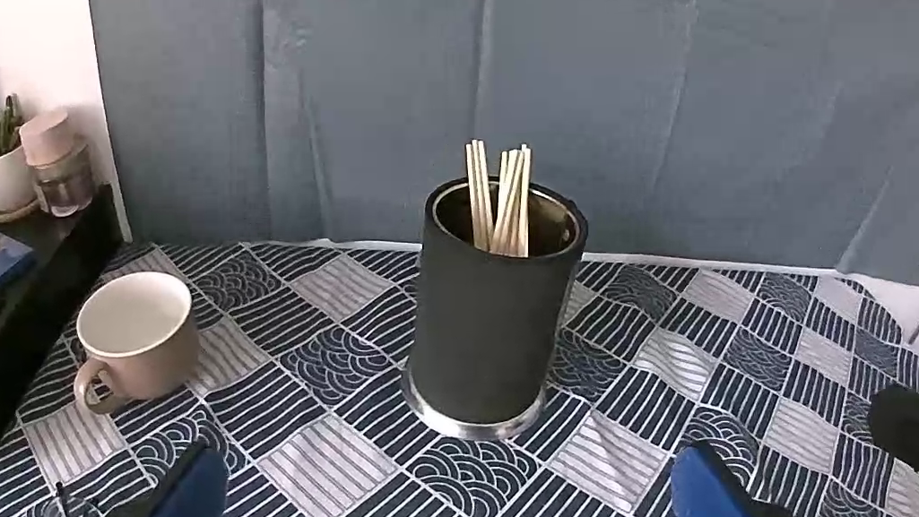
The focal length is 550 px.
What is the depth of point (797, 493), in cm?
37.7
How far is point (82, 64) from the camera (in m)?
0.44
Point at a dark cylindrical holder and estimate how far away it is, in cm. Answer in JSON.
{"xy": [485, 328], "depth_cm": 35.5}
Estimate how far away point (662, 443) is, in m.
0.42
